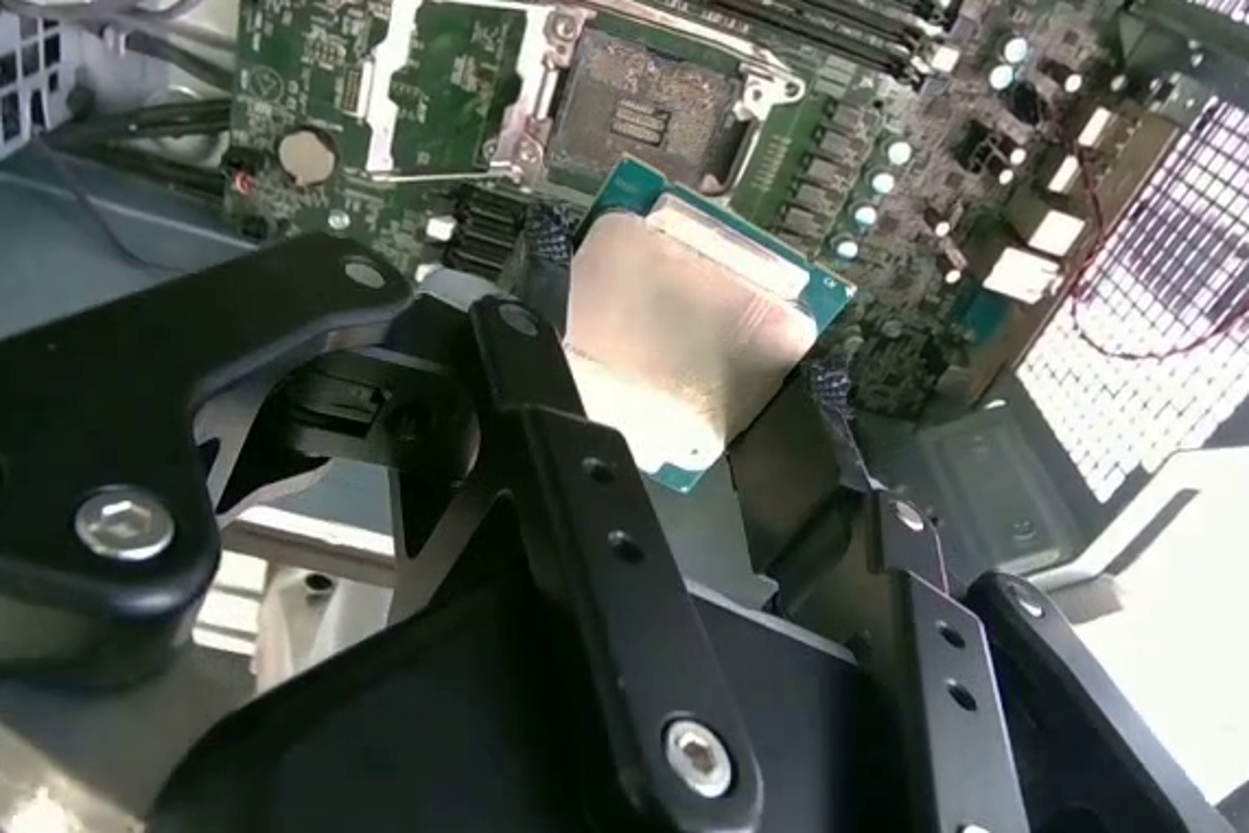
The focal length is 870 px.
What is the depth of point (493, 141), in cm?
32.0
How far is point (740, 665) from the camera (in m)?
0.081
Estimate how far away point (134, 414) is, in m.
0.070
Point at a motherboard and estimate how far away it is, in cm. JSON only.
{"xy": [843, 55], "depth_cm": 29.8}
